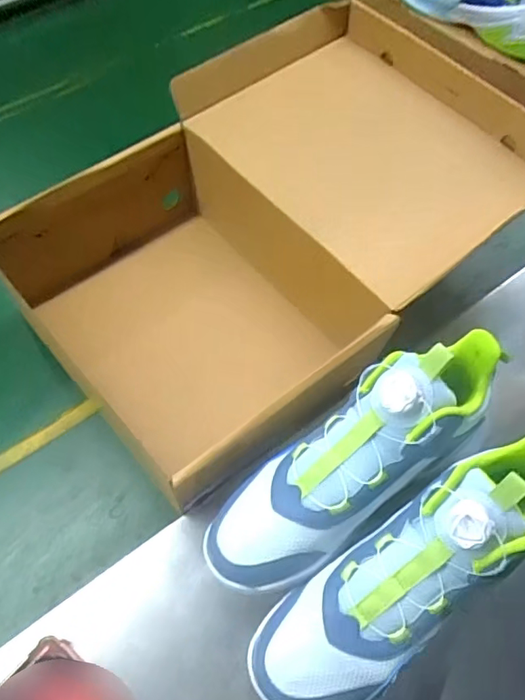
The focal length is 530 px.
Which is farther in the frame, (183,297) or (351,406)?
(183,297)

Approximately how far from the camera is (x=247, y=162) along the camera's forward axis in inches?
21.90

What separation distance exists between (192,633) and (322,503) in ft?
0.516

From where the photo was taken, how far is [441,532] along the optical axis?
1.159 feet

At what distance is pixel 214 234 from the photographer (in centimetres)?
66.6

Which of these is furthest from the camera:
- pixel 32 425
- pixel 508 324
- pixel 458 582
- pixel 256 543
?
pixel 508 324

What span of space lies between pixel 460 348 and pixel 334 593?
21.2 centimetres

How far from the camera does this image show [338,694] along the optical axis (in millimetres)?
355

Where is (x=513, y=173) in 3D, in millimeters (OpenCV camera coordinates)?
(269, -188, 587)

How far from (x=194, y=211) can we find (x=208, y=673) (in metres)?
0.510

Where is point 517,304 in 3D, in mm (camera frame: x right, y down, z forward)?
(291, -51, 613)

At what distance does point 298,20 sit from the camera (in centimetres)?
62.5

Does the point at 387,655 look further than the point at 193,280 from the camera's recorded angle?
No

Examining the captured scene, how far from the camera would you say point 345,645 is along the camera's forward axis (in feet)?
1.173

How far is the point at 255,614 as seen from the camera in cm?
41.1

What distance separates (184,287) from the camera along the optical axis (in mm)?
635

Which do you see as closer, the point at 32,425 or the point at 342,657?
the point at 342,657

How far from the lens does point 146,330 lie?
0.604 meters

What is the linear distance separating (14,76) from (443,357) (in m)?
0.877

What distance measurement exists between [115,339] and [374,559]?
35.9 cm

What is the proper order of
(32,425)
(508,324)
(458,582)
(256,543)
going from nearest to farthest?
(458,582) → (256,543) → (32,425) → (508,324)

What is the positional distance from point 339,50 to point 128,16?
0.637m

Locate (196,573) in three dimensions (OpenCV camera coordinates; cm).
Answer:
(-5.6, 18.9, 43.6)
